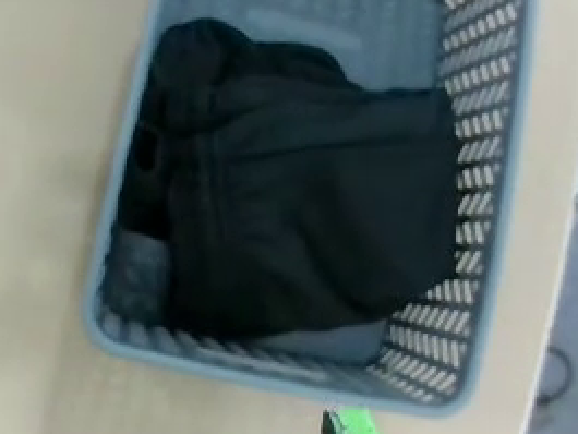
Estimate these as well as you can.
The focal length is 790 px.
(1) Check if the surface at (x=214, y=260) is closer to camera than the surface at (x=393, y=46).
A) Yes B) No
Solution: A
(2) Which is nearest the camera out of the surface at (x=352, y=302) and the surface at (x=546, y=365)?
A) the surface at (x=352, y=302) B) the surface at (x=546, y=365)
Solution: A
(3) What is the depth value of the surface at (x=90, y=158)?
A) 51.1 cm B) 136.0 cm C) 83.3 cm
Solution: A
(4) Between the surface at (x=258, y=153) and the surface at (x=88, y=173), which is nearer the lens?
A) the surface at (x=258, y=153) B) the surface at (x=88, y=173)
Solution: A
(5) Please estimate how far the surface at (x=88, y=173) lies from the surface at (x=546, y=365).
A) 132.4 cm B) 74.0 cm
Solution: A
